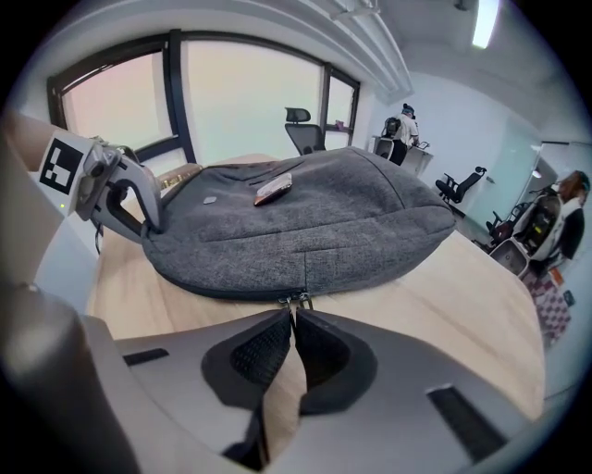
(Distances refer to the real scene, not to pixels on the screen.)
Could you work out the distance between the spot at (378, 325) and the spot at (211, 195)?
They're about 12.9 inches apart.
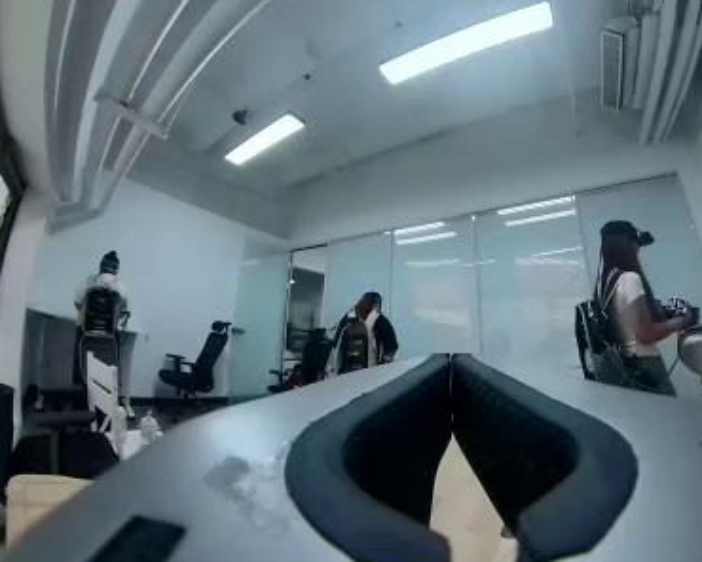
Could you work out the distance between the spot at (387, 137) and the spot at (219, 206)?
They're about 93.2 inches apart.
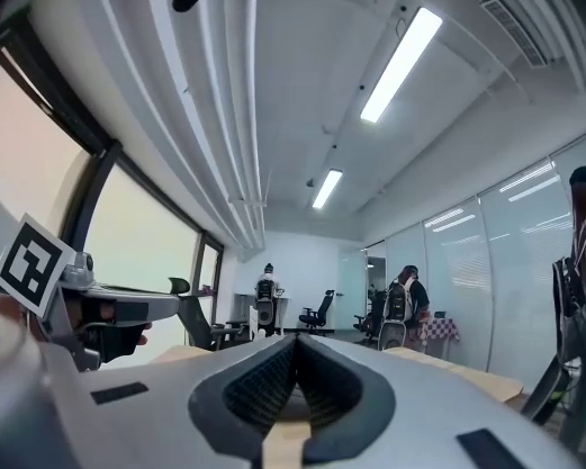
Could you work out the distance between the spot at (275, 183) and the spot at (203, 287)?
They're about 93.7 inches apart.
